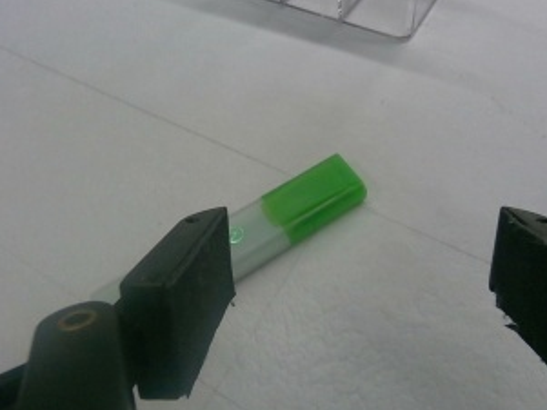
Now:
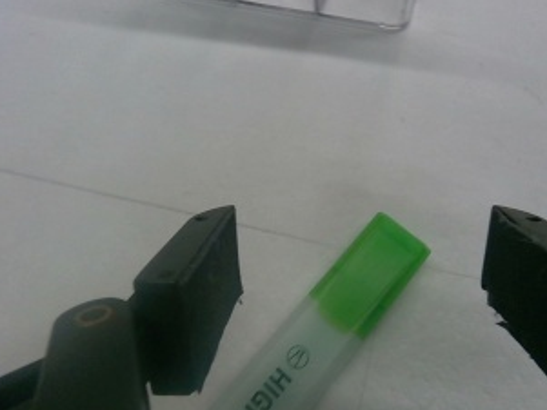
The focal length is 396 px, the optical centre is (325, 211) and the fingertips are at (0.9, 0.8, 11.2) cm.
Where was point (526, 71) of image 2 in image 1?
[498, 86]
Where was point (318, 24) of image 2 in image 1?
[340, 28]
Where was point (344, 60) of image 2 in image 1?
[351, 55]
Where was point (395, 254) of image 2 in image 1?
[332, 180]
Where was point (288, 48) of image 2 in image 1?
[311, 40]
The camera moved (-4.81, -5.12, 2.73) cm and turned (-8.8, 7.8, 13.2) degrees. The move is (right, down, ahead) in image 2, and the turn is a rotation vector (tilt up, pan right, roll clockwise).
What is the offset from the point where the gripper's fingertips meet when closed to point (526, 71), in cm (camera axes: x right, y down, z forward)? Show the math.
Same point in image 1: (498, 86)
Lens distortion: small
Corrected for the turn = (498, 86) rotated by (8.8, -7.8, -13.2) degrees = (407, -9)
Shift in x = 407 - 526 = -119 px
Pixels from centre = 407 - 325 = 82 px
Depth = (focal length * move right - pixels from centre * move ahead) / shift = (396 * (-4.81) - 82 * 2.73) / (-119) = (-1904.76 - 223.86) / (-119) = -2128.62 / (-119) = 17.9 cm
Right of the camera = (x - centre x) * depth / focal length = (526 - 325) * 17.9 / 396 = 9.1 cm
Down from the camera = (y - centre y) * depth / focal length = (71 - 211) * 17.9 / 396 = -6.3 cm
From the fingertips = (right, down, depth) - fingertips = (9.1, -6.3, 17.9) - (0.9, 0.8, 11.2) = (8.2, -7.1, 6.7) cm
Would the fingertips close on that exact spot? no
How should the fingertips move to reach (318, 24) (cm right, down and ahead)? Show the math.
Same point in image 1: (340, 28)
Lens distortion: small
Corrected for the turn = (340, 28) rotated by (8.8, -7.8, -13.2) degrees = (231, -46)
Shift in x = 231 - 318 = -87 px
Pixels from centre = 231 - 325 = -94 px
Depth = (focal length * move right - pixels from centre * move ahead) / shift = (396 * (-4.81) - (-94) * 2.73) / (-87) = (-1904.76 - (-256.62)) / (-87) = -1648.14 / (-87) = 18.9 cm
Right of the camera = (x - centre x) * depth / focal length = (318 - 325) * 18.9 / 396 = -0.3 cm
Down from the camera = (y - centre y) * depth / focal length = (24 - 211) * 18.9 / 396 = -8.9 cm
From the fingertips = (right, down, depth) - fingertips = (-0.3, -8.9, 18.9) - (0.9, 0.8, 11.2) = (-1.2, -9.7, 7.7) cm
Would the fingertips close on that exact spot? no
